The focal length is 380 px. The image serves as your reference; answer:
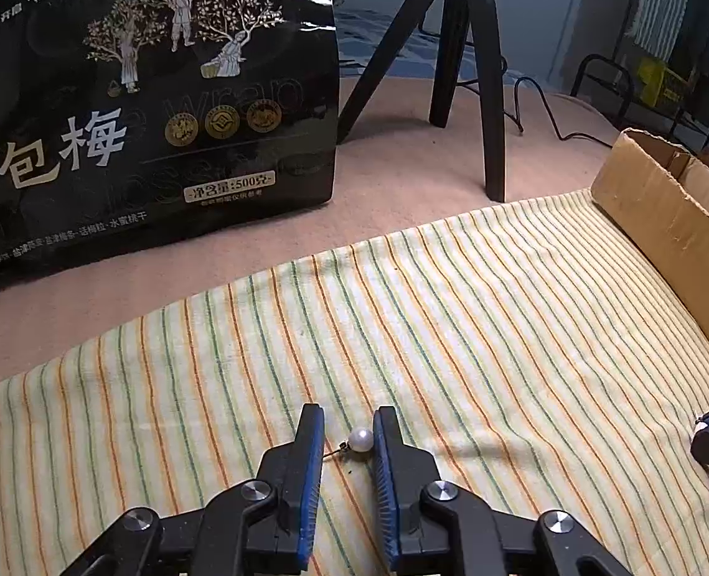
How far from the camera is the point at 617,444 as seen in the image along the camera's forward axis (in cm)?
12.2

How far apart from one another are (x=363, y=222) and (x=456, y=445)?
0.125 meters

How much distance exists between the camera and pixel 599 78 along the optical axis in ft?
5.062

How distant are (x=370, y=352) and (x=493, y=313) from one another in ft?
0.199

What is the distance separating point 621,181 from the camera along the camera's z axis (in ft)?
0.720

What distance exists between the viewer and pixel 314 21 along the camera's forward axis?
15.5 centimetres

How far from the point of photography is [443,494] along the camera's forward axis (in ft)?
0.242

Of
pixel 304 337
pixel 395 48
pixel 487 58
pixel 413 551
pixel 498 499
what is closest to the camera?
pixel 413 551

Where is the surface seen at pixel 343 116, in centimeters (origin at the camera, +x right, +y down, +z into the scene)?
(-0.7, -12.8, 26.5)

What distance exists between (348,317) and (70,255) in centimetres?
15.0

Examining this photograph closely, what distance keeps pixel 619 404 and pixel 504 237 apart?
0.108 m

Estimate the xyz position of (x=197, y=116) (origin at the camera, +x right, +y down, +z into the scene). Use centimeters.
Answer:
(-7.2, -8.2, 15.7)

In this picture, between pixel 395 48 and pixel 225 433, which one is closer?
pixel 225 433

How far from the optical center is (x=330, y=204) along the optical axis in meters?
0.213

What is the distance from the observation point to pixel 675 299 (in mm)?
190

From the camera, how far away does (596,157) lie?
34.4cm

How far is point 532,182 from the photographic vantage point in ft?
0.878

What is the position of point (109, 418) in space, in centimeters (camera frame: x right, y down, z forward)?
(-8.6, 4.4, 10.9)

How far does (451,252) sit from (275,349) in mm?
100

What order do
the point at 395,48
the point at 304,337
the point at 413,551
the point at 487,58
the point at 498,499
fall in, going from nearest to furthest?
the point at 413,551 < the point at 498,499 < the point at 304,337 < the point at 487,58 < the point at 395,48

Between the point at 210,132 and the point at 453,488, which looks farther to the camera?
the point at 210,132

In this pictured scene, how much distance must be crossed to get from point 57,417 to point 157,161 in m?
0.122
